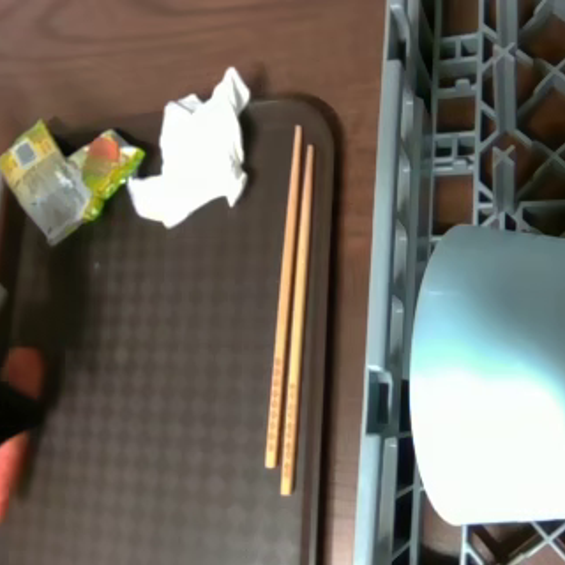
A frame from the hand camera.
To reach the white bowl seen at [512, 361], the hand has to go right.
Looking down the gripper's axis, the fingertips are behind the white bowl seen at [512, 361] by 0.08 meters.
